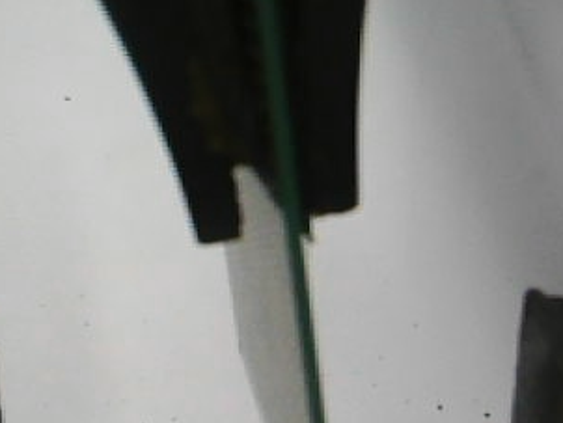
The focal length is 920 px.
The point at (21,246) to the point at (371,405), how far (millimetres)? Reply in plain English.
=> Best guess: 123 millimetres.
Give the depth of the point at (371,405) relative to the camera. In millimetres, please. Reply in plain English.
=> About 289 millimetres.
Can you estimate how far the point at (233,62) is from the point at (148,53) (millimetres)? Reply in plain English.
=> About 8 millimetres, straight-line.
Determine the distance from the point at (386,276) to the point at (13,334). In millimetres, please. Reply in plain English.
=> I'd say 120 millimetres.
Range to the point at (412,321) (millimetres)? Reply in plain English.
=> It's 300 millimetres away.
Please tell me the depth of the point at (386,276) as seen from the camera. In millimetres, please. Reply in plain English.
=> It's about 305 millimetres away.
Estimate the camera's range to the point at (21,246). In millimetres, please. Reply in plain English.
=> Maybe 301 millimetres.
